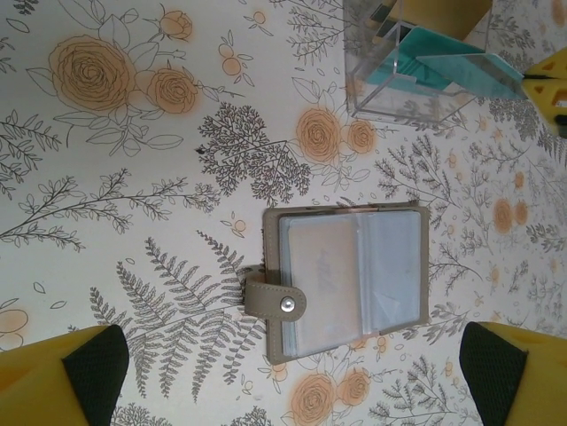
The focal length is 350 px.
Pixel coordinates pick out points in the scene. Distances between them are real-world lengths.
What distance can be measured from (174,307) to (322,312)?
0.102 meters

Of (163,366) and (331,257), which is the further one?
(331,257)

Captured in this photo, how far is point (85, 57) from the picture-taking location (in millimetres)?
179

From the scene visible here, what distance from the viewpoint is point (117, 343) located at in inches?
3.51

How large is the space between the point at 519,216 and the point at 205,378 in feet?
1.279

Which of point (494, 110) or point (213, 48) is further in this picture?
point (494, 110)

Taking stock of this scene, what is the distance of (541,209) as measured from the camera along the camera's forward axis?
1.413 ft

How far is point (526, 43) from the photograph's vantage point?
1.357 feet

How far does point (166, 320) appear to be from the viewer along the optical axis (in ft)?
0.653

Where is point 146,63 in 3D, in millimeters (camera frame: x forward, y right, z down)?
(195, -80, -85)

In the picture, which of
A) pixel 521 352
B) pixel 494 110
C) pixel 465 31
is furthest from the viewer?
pixel 494 110

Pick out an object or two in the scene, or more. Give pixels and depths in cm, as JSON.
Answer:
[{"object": "card holder", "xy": [351, 280], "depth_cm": 25.8}, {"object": "desk", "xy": [105, 177], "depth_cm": 18.4}]

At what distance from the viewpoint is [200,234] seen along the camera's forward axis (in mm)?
210

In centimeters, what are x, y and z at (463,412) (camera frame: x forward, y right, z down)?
(34.5, 17.9, 20.1)

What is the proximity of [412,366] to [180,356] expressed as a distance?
0.689 feet

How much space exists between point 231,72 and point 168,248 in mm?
118

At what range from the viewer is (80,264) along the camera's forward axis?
0.582 feet

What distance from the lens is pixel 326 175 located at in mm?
259
